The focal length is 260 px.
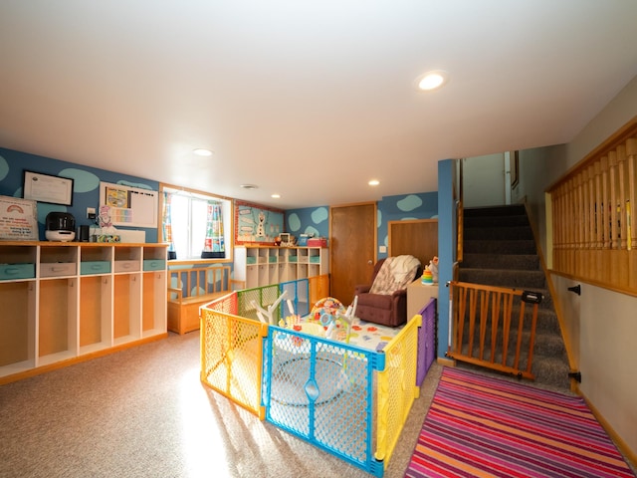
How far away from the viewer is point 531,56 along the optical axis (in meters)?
1.24

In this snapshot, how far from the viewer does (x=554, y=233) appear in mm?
2838

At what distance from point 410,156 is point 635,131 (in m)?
1.53

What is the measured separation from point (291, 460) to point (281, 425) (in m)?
0.29

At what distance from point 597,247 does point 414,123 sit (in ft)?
5.44

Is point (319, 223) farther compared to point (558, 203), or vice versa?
point (319, 223)

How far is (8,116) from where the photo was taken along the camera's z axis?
73.4 inches

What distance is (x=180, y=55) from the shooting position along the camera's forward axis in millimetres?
1239

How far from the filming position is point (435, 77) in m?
1.40

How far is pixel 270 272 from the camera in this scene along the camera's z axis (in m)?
5.60

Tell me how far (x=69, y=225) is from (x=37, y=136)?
903 millimetres

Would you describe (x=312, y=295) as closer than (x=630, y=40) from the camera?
No

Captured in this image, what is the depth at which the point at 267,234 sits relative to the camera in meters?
5.75

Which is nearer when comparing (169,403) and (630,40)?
(630,40)

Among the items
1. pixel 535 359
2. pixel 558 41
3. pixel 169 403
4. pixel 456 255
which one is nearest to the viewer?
pixel 558 41

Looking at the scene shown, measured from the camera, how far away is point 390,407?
5.10 feet

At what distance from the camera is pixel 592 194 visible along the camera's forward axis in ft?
6.61

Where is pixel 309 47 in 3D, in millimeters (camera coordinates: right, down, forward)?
(-44, -882, 1186)

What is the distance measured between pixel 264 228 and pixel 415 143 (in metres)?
3.95

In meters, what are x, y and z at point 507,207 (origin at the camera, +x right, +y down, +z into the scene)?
(3.15, -0.52, 4.30)

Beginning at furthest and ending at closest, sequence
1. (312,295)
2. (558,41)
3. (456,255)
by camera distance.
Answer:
(312,295)
(456,255)
(558,41)

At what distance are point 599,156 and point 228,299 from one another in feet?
10.9

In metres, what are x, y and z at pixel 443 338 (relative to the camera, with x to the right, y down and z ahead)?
(1.33, 1.06, 2.75)
